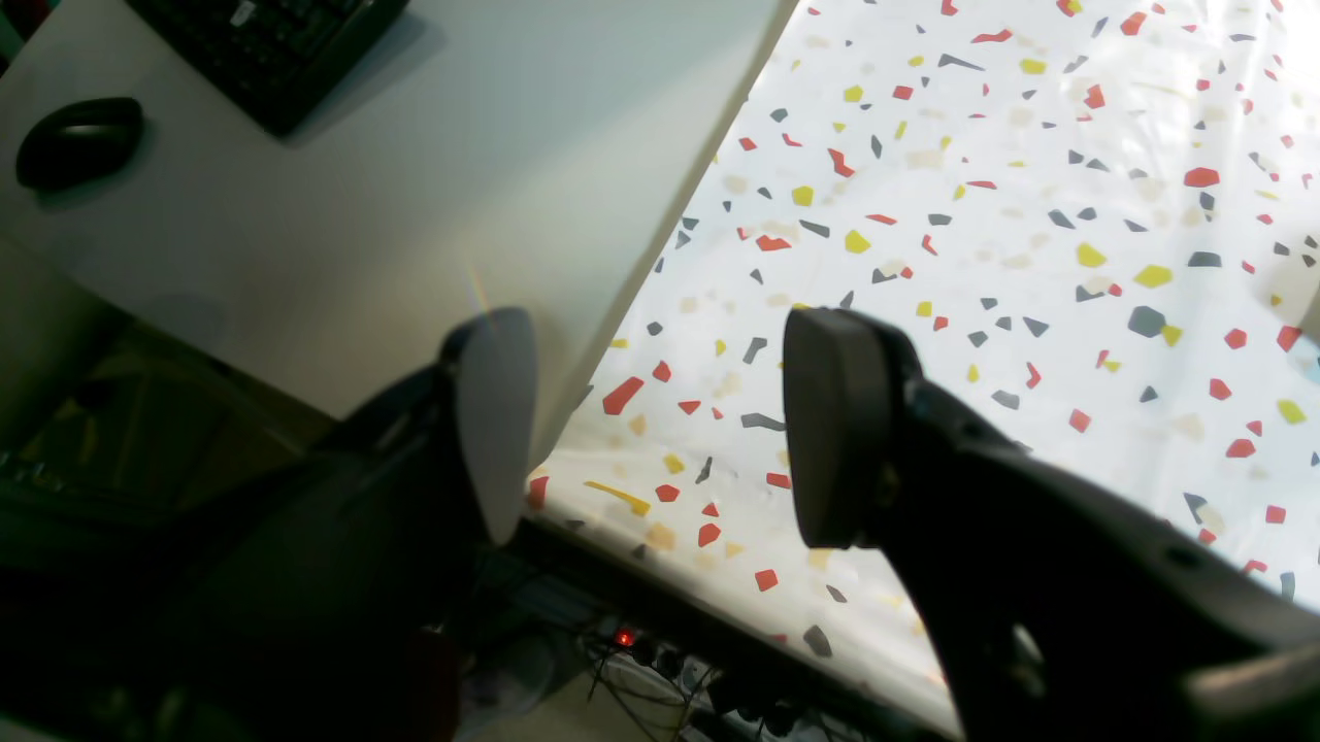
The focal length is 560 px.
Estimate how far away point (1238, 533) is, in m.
0.20
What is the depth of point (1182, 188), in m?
0.26
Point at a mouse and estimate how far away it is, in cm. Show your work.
Pixel: (77, 140)
Opposite edges: (67, 106), (91, 181)
Apparent size = sqrt((91 - 67)**2 + (181 - 106)**2) = 79 px
Actual size ~ 5.3 cm
Distance = focal length * actual size / apparent size = 560 * 5.3 / 79 = 37.6 cm
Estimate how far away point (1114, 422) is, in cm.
22.4
